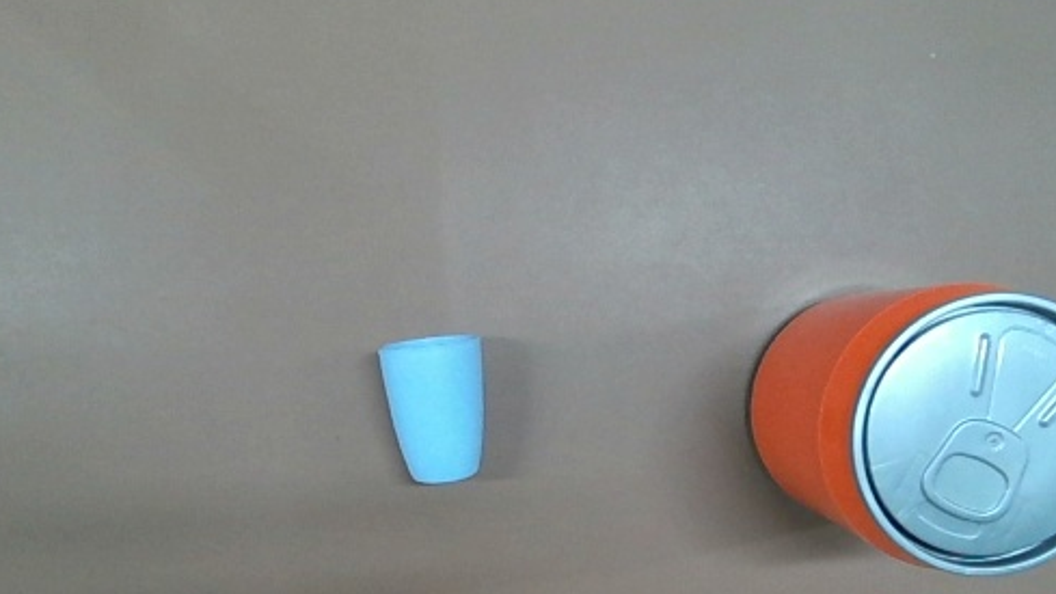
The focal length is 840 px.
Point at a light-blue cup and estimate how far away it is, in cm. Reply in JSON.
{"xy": [430, 376], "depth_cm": 62.1}
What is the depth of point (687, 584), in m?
0.698
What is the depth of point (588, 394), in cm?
68.0
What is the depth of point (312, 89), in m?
0.652
